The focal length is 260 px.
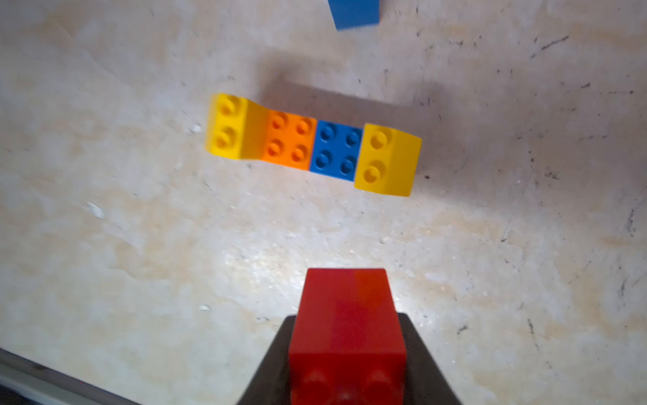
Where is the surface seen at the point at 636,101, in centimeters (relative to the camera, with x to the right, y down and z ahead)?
(22.0, -6.6, 16.3)

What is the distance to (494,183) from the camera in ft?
0.611

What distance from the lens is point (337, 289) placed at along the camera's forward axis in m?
0.089

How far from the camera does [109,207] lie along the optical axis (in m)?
0.250

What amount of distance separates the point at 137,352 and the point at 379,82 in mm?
308

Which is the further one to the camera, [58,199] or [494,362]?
[58,199]

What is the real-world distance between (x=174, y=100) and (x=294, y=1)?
0.125 m

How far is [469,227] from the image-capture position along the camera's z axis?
19.3 centimetres

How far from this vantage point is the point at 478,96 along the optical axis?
0.596 feet

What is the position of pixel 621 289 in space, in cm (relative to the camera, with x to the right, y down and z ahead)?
(22.0, 6.0, 17.9)

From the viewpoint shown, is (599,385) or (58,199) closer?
(599,385)

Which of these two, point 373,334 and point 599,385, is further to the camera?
point 599,385

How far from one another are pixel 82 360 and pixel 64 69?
249 mm

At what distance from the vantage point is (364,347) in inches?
2.67

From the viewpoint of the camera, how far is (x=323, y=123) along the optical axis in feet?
0.548

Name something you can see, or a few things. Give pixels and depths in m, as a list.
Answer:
- red brick [347, 346]: 0.068 m
- part-built fork [315, 146]: 0.170 m

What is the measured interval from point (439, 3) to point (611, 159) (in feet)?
0.532

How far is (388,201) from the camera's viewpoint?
0.203 metres
